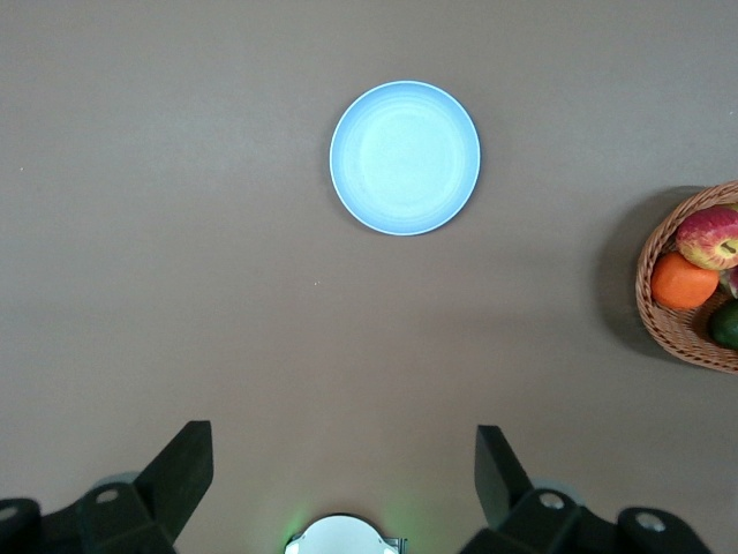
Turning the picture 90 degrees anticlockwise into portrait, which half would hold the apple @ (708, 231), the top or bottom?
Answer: Top.
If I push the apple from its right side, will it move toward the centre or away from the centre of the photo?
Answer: Toward the centre.
